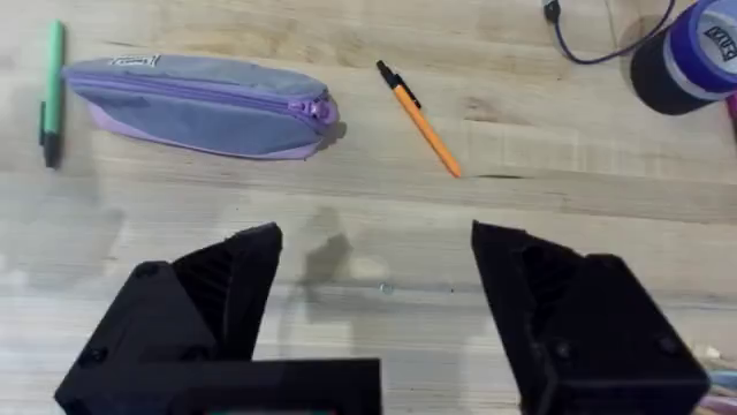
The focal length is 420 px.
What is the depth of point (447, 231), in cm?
43.0
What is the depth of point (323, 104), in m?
0.35
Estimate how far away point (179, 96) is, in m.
0.33
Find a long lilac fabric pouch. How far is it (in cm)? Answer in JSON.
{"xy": [215, 105], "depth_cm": 33.4}
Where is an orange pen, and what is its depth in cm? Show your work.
Position in the image: (408, 99)
Endpoints: (380, 61), (460, 173)
Span in the image = sqrt((460 - 380)^2 + (173 - 61)^2) = 138 px
Actual span: about 14.2 cm
Distance = focal length * actual span / span in the image = 420 * 14.2 / 138 = 43.2 cm
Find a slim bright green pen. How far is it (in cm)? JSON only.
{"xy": [52, 107], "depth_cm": 39.7}
